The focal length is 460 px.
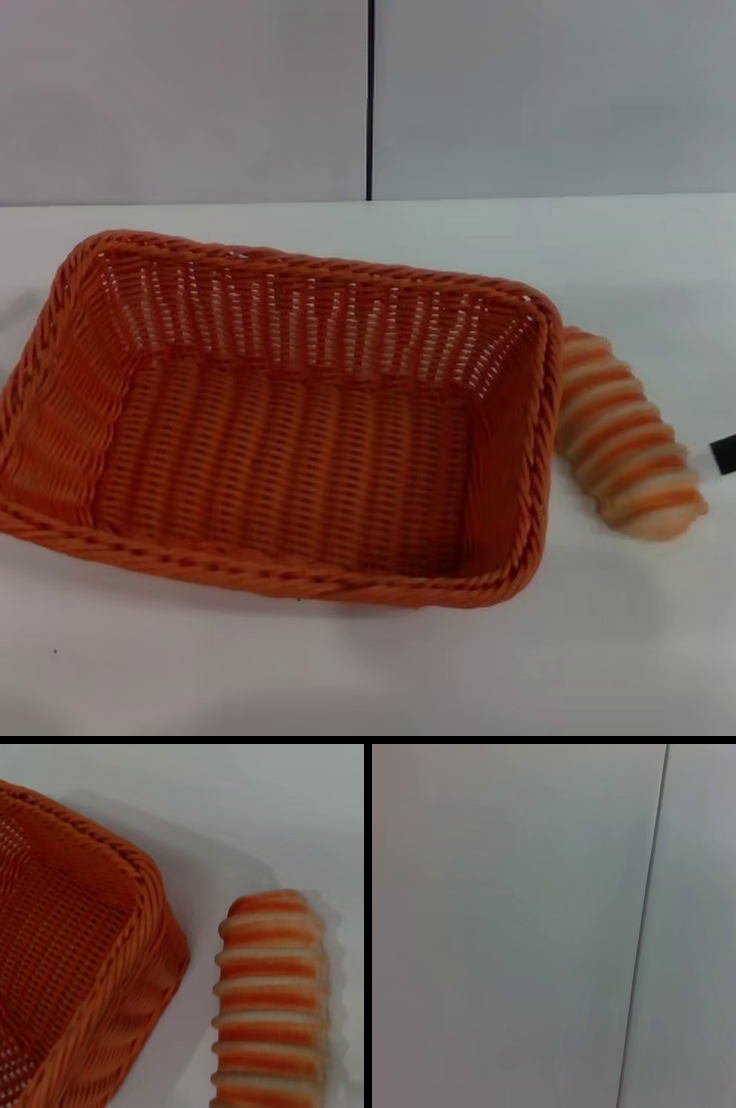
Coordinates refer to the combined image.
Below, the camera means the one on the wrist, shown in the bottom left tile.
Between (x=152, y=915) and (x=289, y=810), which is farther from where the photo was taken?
(x=289, y=810)

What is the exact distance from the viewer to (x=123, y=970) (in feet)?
0.712

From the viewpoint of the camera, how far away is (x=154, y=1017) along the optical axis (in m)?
0.295

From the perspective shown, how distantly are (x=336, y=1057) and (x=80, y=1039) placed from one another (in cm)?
13.0

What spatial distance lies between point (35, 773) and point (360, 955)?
40.8cm

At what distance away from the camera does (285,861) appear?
0.966 ft

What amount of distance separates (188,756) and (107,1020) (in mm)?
241

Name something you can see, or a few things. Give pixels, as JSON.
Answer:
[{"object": "long bread", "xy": [274, 1001]}]

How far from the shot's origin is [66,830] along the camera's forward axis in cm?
29.6

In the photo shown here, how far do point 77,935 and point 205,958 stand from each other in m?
0.122

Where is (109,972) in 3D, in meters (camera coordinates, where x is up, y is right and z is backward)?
(-0.022, -0.034, -0.216)

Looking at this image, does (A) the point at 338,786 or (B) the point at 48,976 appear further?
(B) the point at 48,976

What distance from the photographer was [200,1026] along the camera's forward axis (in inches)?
11.43

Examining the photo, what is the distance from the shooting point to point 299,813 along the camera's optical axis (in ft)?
0.986

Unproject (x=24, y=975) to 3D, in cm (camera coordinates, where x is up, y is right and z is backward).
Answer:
(-4.1, -13.0, -39.0)

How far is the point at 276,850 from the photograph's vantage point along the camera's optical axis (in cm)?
30.1

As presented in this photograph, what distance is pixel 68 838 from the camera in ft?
1.008

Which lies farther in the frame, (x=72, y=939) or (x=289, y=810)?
(x=72, y=939)
